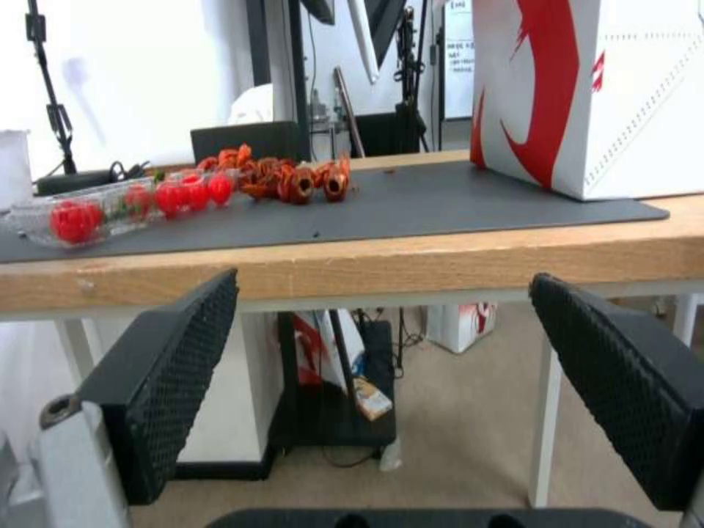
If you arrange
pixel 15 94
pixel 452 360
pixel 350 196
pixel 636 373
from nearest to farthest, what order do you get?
1. pixel 636 373
2. pixel 350 196
3. pixel 15 94
4. pixel 452 360

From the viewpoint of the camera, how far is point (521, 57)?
0.36 m

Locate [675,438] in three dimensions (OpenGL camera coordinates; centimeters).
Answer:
(5.9, -2.4, -6.5)

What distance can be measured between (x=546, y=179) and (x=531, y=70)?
8.3 centimetres

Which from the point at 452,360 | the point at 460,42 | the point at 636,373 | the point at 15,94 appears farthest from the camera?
the point at 460,42

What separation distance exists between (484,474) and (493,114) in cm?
94.3

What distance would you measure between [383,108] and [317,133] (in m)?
1.06

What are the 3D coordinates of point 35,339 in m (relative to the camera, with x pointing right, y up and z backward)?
(-0.912, -0.158, -1.009)

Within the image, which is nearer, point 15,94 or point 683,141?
point 683,141

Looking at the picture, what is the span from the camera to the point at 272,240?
0.942 feet

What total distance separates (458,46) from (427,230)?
8.155 feet

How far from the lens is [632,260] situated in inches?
8.97

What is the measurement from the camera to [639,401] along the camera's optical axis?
0.239ft

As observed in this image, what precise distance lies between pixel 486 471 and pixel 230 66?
118.6 centimetres

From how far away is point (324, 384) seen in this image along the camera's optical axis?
1.37 metres

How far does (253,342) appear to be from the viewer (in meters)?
1.11

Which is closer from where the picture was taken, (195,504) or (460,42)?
(195,504)

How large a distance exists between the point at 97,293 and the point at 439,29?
101.82 inches

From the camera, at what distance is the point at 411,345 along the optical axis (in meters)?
1.72

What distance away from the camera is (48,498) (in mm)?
58

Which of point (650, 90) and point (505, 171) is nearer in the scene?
point (650, 90)

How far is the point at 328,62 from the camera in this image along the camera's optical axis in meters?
2.72

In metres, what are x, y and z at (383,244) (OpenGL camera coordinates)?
(0.021, 0.012, -0.258)
